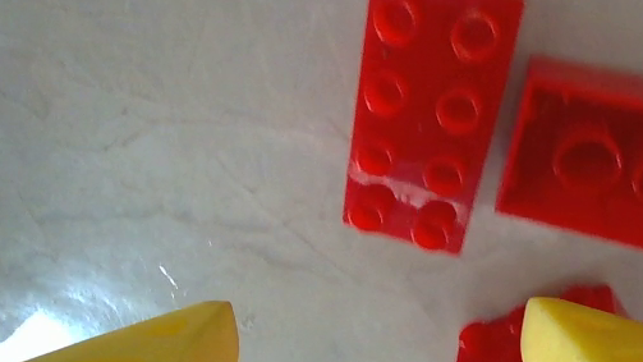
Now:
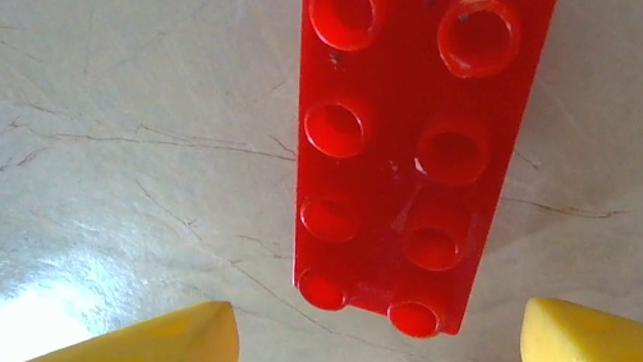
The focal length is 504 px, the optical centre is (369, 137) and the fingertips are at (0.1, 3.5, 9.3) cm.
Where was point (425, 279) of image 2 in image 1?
[438, 204]
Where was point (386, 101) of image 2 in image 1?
[417, 78]
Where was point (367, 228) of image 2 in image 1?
[400, 166]
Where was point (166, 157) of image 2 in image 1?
[242, 136]
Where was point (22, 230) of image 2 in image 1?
[112, 201]
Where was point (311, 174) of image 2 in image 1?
[364, 130]
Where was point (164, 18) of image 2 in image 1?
[256, 30]
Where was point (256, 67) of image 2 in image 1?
[320, 65]
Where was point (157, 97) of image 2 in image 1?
[242, 89]
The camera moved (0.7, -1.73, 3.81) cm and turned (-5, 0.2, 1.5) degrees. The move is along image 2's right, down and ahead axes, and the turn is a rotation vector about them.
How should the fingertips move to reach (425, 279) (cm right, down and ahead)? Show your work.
In image 1: (438, 204)
Lens distortion: small
With the camera's turn undone = (438, 204) rotated by (5, -0.2, -1.5) degrees = (437, 158)
Disparity in y = 158 - 279 = -121 px
Pixels from centre = 158 - 137 = 21 px
Depth = (focal length * move down - pixels from centre * move ahead) / disparity = (504 * (-1.73) - 21 * 3.81) / (-121) = (-871.92 - 80.01) / (-121) = -951.93 / (-121) = 7.9 cm
Right of the camera = (x - centre x) * depth / focal length = (425 - 369) * 7.9 / 504 = 0.9 cm
Down from the camera = (y - centre y) * depth / focal length = (279 - 137) * 7.9 / 504 = 2.2 cm
From the fingertips = (right, down, depth) - fingertips = (0.9, 2.2, 7.9) - (0.1, 3.5, 9.3) = (0.8, -1.3, -1.4) cm
If I closed now, would that point be between the fingertips? maybe
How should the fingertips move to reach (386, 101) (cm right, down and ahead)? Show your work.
In image 1: (417, 78)
Lens distortion: small
With the camera's turn undone = (417, 78) rotated by (5, -0.2, -1.5) degrees = (414, 32)
Disparity in y = 32 - 101 = -69 px
Pixels from centre = 32 - 137 = -105 px
Depth = (focal length * move down - pixels from centre * move ahead) / disparity = (504 * (-1.73) - (-105) * 3.81) / (-69) = (-871.92 - (-400.05)) / (-69) = -471.87 / (-69) = 6.8 cm
Right of the camera = (x - centre x) * depth / focal length = (386 - 369) * 6.8 / 504 = 0.2 cm
Down from the camera = (y - centre y) * depth / focal length = (101 - 137) * 6.8 / 504 = -0.5 cm
From the fingertips = (right, down, depth) - fingertips = (0.2, -0.5, 6.8) - (0.1, 3.5, 9.3) = (0.1, -4.0, -2.5) cm
If I closed now, would that point be between the fingertips? no
